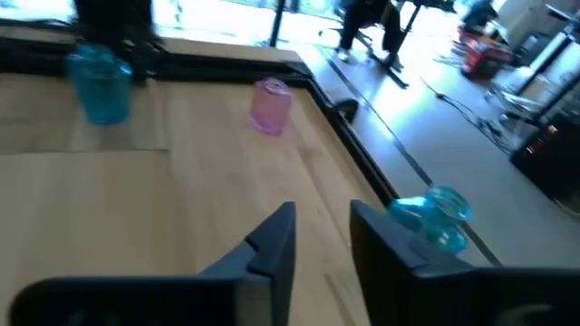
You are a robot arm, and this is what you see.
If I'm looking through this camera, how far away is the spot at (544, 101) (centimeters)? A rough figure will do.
It's about 298 centimeters away.

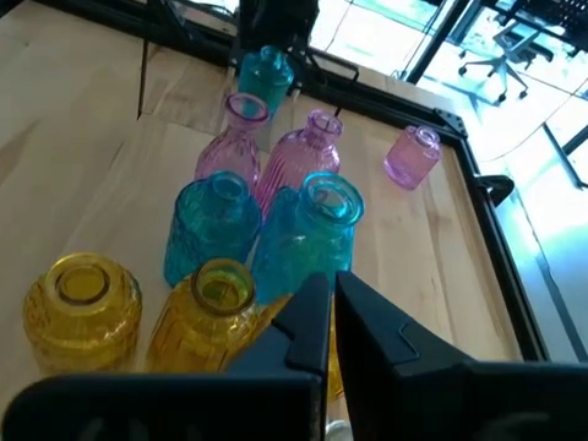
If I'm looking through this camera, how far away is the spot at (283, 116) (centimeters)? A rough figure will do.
It's about 61 centimeters away.

